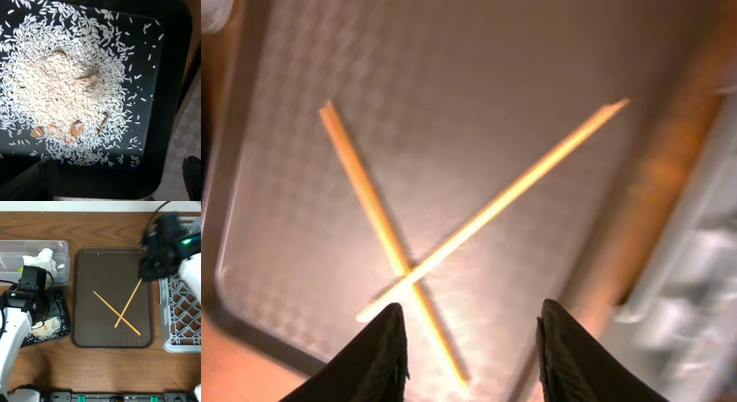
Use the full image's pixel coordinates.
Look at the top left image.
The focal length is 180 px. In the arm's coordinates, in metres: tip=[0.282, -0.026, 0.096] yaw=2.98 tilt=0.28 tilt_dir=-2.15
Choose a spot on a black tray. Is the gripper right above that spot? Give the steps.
Black tray: at (168, 84)
Going straight down, the gripper lands at: (107, 114)
Offset right in the image ≈ 0.057 m
Offset up in the image ≈ 0.034 m
Image right, in the arm's axes = (cos(yaw), sin(yaw)) = (cos(2.98), sin(2.98)) = (-0.987, 0.161)
Image up, in the arm's axes = (-sin(yaw), cos(yaw)) = (-0.161, -0.987)
Move = offset right × image right + offset up × image up = 0.057 × (-0.987, 0.161) + 0.034 × (-0.161, -0.987) = (-0.062, -0.024) m
Target = tip + move = (0.282, -0.026) + (-0.062, -0.024) = (0.220, -0.050) m
Length of the move = √((-0.062)² + (-0.024)²) = 0.066 m
Lined up (within 0.02 m)? 0.066 ≥ 0.02, so no
